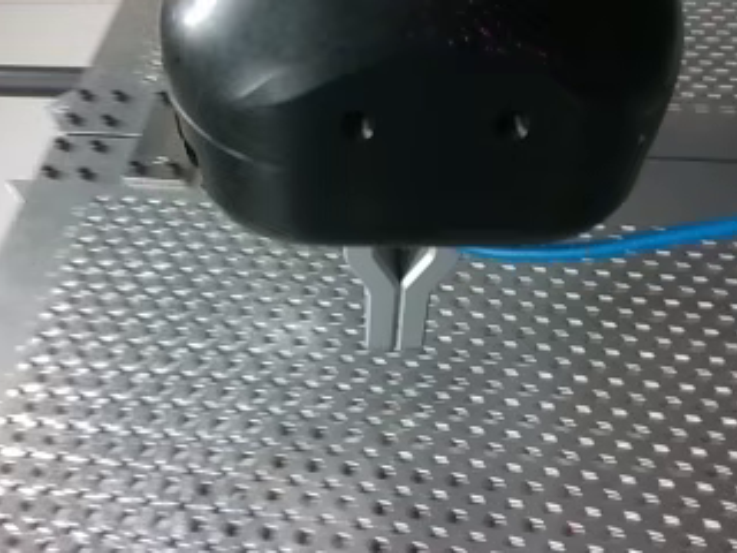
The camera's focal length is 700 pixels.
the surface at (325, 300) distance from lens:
18.2 inches
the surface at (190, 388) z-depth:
16.9 inches
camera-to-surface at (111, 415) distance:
16.5 inches
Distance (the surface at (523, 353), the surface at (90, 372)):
10.7 inches
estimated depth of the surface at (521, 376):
16.6 inches
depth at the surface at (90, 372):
17.3 inches
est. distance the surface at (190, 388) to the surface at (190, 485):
2.5 inches
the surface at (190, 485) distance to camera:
15.4 inches
